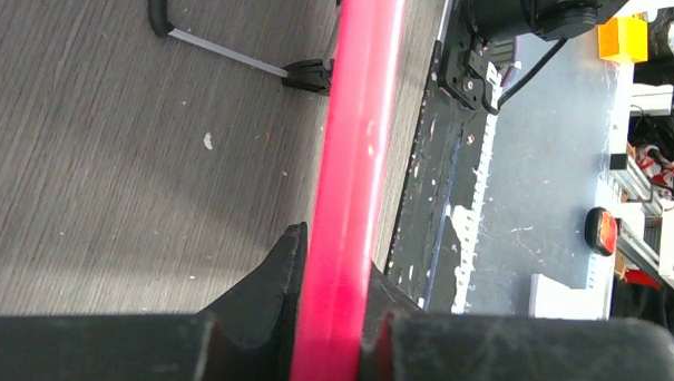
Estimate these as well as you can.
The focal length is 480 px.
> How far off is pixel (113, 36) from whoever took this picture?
25.2 cm.
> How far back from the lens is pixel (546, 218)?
64.3 cm.
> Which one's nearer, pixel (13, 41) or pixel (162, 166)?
Pixel (13, 41).
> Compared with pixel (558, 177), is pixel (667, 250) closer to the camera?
Nope.
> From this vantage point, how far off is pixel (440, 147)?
47.1 cm.
